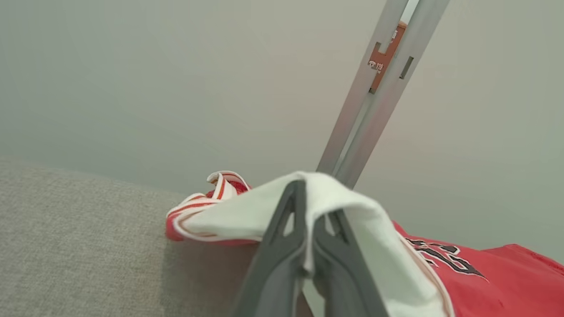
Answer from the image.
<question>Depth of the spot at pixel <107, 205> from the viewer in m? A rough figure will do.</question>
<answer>It's roughly 0.25 m from the lens.</answer>
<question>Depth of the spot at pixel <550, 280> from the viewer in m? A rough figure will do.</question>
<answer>It's roughly 0.25 m from the lens.</answer>
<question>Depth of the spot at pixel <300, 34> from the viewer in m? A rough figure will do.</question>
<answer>It's roughly 0.50 m from the lens.</answer>
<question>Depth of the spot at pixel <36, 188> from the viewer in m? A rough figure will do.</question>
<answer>It's roughly 0.24 m from the lens.</answer>
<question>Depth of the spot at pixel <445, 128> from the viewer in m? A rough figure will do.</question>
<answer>It's roughly 0.57 m from the lens.</answer>
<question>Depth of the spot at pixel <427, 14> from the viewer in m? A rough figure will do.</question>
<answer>It's roughly 0.49 m from the lens.</answer>
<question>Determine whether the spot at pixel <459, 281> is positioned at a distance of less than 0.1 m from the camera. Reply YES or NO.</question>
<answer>NO</answer>
